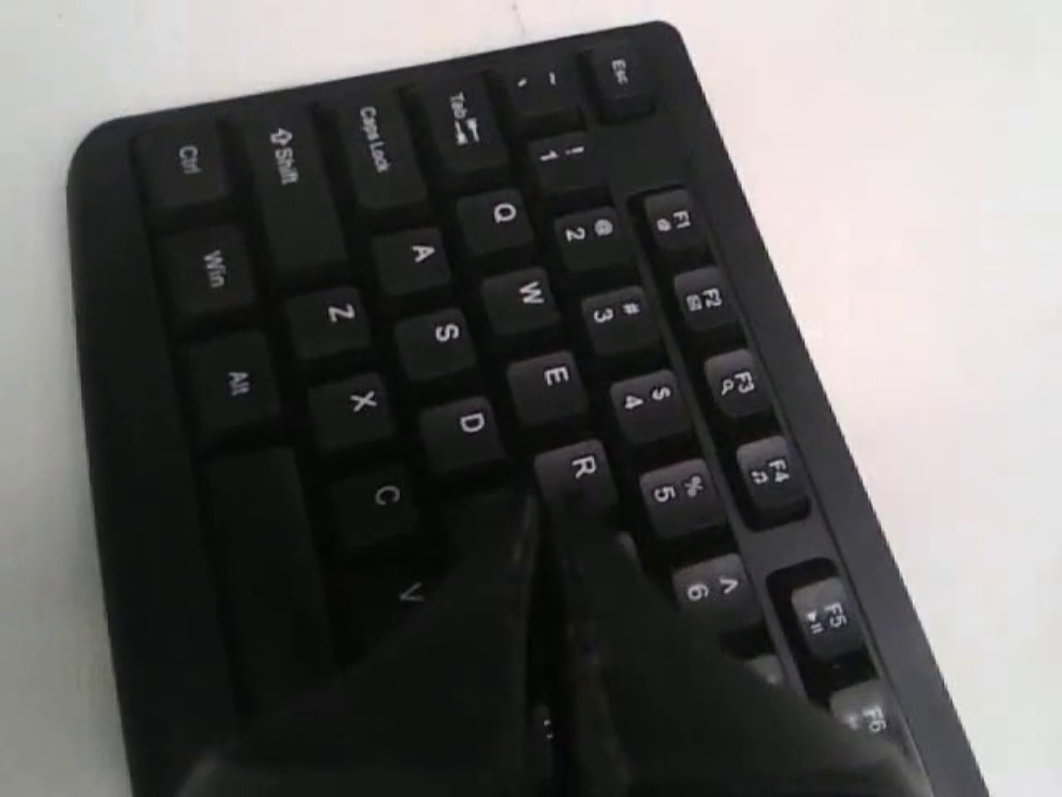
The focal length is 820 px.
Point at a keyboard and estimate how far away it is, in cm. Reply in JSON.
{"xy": [374, 299], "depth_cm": 16.5}
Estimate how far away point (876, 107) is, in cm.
22.2
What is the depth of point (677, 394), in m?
0.165
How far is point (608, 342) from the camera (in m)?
0.167
